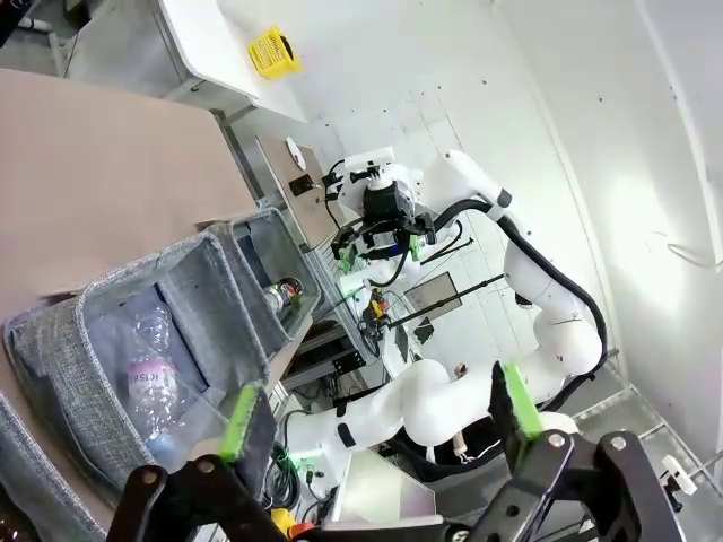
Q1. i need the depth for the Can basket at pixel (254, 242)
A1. That's 85.3 centimeters.

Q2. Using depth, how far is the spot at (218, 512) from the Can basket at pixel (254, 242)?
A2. Approximately 80.2 centimeters.

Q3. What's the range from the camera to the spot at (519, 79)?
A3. 288.6 centimeters, roughly.

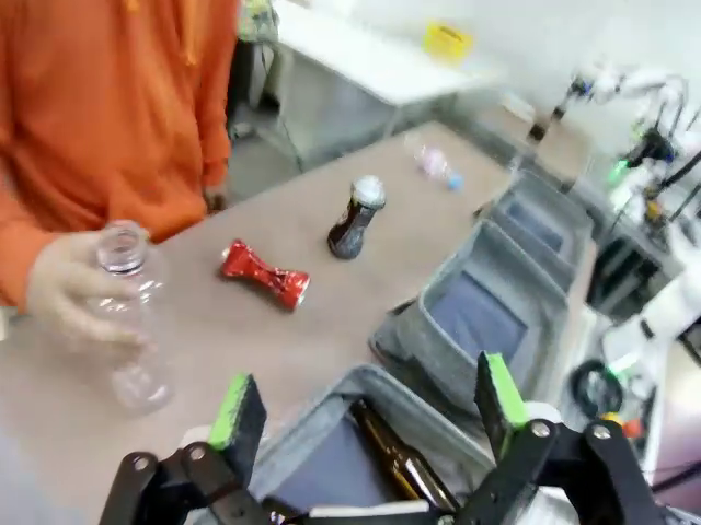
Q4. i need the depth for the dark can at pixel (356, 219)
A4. That's 56.8 centimeters.

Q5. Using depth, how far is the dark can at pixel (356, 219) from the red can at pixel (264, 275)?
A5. Approximately 15.6 centimeters.

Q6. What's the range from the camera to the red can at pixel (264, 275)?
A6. 50.7 centimeters, roughly.

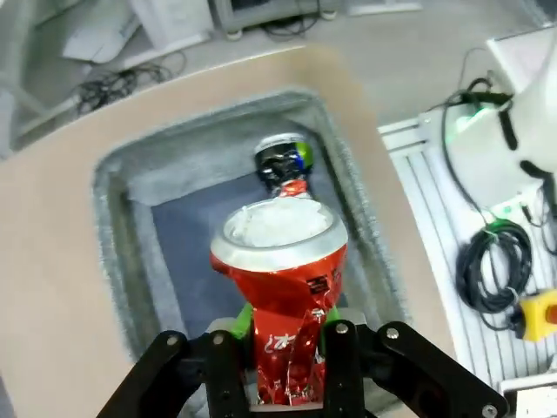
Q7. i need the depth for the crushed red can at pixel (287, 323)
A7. That's 11.1 centimeters.

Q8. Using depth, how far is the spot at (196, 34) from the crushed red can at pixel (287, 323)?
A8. Approximately 155.6 centimeters.

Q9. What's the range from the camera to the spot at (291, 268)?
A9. 10.0 centimeters, roughly.

